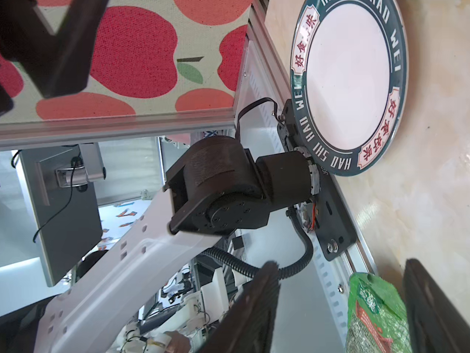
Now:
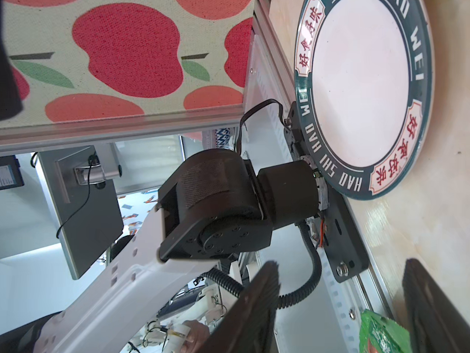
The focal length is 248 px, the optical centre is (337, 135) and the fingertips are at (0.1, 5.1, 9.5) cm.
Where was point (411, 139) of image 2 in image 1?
[392, 118]
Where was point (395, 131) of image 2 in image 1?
[378, 115]
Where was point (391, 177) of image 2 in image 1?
[376, 152]
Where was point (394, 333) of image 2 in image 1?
[379, 289]
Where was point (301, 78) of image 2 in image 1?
[296, 76]
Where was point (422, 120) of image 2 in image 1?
[400, 101]
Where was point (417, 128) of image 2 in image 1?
[396, 108]
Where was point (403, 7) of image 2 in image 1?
[385, 14]
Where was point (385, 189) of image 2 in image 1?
[371, 162]
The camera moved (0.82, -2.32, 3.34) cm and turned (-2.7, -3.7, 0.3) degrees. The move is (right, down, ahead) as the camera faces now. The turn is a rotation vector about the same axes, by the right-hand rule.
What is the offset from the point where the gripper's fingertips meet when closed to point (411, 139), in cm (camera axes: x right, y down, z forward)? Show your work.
Same point in image 1: (392, 118)
Lens distortion: small
Without the rotation = (392, 118) rotated by (2.7, 3.7, -0.3) degrees = (409, 105)
Shift in y = 105 - 139 = -34 px
Pixels from centre = 105 - 135 = -30 px
Depth = (focal length * move down - pixels from centre * move ahead) / shift = (248 * (-2.32) - (-30) * 3.34) / (-34) = (-575.36 - (-100.2)) / (-34) = -475.16 / (-34) = 14.0 cm
Right of the camera = (x - centre x) * depth / focal length = (411 - 337) * 14.0 / 248 = 4.2 cm
Down from the camera = (y - centre y) * depth / focal length = (139 - 135) * 14.0 / 248 = 0.2 cm
From the fingertips = (right, down, depth) - fingertips = (4.2, 0.2, 14.0) - (0.1, 5.1, 9.5) = (4.1, -4.9, 4.5) cm
If I closed now, would that point be between the fingertips? no
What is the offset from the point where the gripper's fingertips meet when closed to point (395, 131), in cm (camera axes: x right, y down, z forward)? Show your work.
Same point in image 1: (378, 115)
Lens distortion: small
Without the rotation = (378, 115) rotated by (2.7, 3.7, -0.3) degrees = (395, 103)
Shift in y = 103 - 131 = -28 px
Pixels from centre = 103 - 135 = -32 px
Depth = (focal length * move down - pixels from centre * move ahead) / shift = (248 * (-2.32) - (-32) * 3.34) / (-28) = (-575.36 - (-106.88)) / (-28) = -468.48 / (-28) = 16.7 cm
Right of the camera = (x - centre x) * depth / focal length = (395 - 337) * 16.7 / 248 = 3.9 cm
Down from the camera = (y - centre y) * depth / focal length = (131 - 135) * 16.7 / 248 = -0.3 cm
From the fingertips = (right, down, depth) - fingertips = (3.9, -0.3, 16.7) - (0.1, 5.1, 9.5) = (3.8, -5.4, 7.2) cm
If I closed now, would that point be between the fingertips? no
